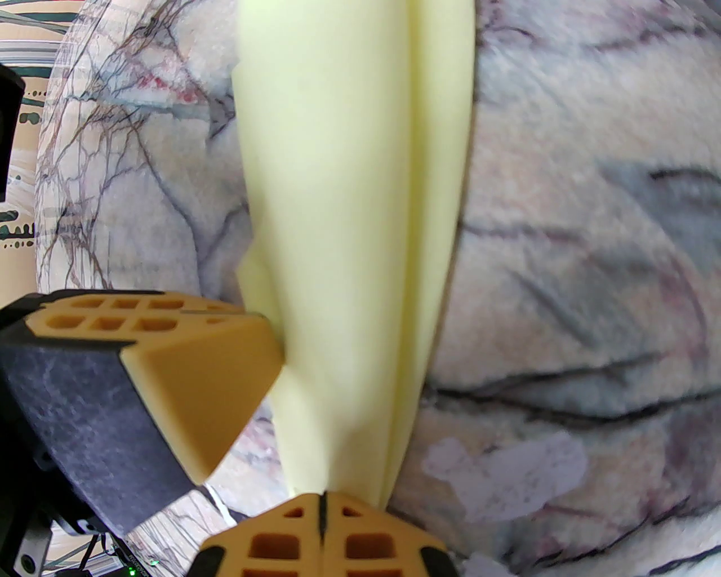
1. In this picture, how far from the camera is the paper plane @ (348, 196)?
0.074 meters, roughly.
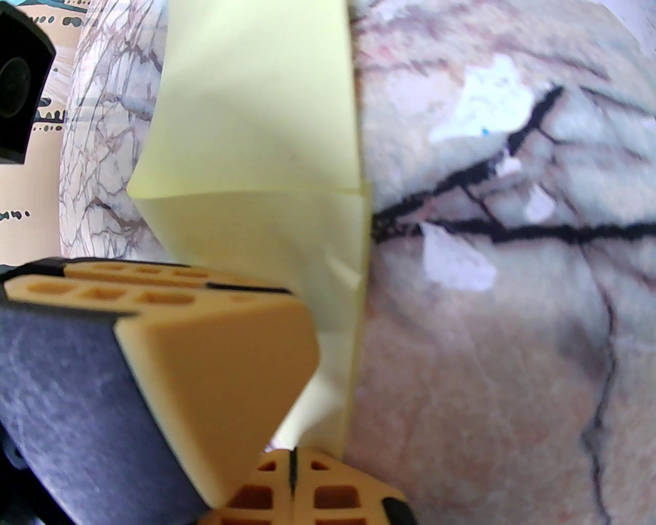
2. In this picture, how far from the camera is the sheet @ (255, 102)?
0.084 meters, roughly.
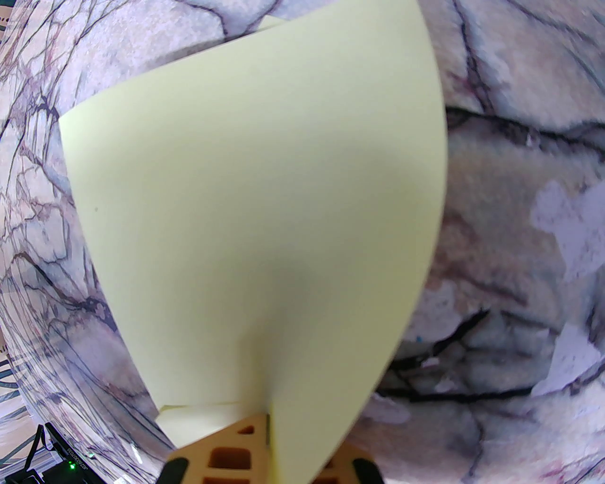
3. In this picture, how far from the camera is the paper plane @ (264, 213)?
0.079 meters, roughly.
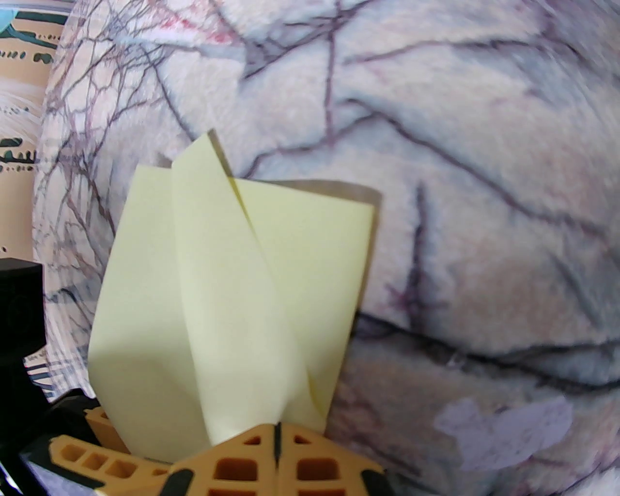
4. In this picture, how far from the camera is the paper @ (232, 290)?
0.097 meters, roughly.
